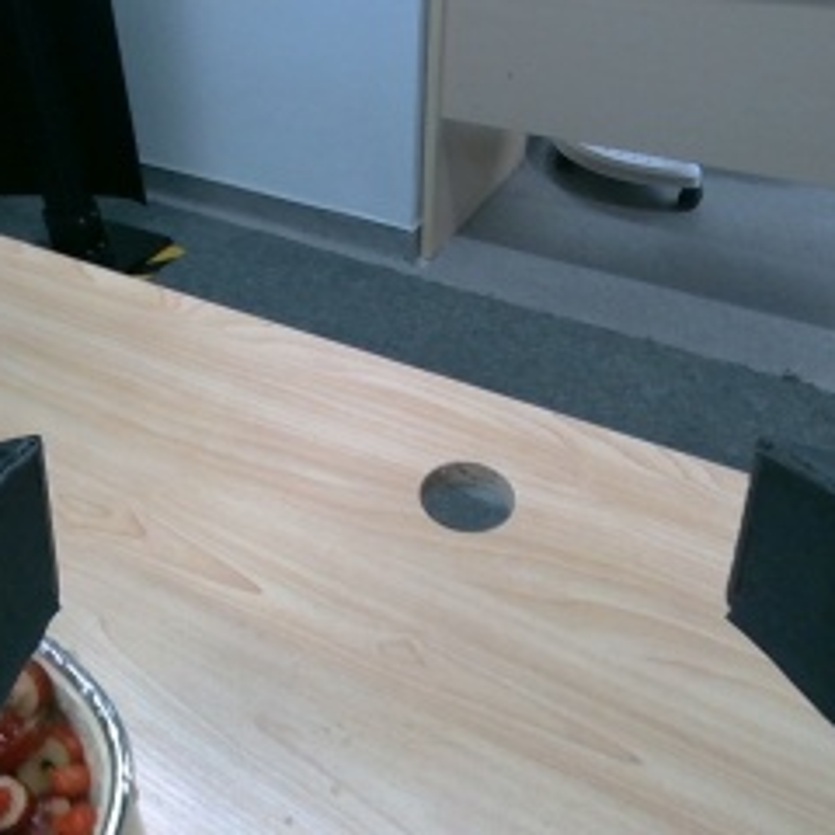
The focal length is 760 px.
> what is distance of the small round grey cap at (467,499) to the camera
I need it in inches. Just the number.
15.7
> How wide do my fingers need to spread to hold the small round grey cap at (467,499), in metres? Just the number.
0.049
